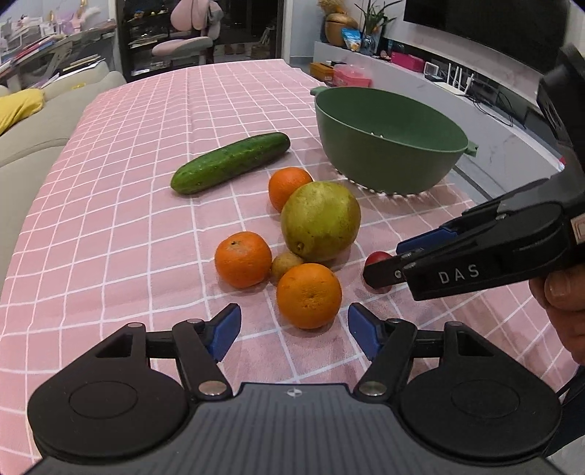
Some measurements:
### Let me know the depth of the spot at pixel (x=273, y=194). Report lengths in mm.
Around 254 millimeters

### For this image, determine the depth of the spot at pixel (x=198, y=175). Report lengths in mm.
Around 275 millimeters

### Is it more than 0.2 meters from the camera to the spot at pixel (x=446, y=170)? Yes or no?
Yes

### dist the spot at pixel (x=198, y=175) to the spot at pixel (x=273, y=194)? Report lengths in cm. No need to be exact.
Around 9 centimeters

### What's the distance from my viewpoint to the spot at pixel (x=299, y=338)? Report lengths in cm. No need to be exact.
Around 19 centimeters

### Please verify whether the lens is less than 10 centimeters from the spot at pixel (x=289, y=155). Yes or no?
No

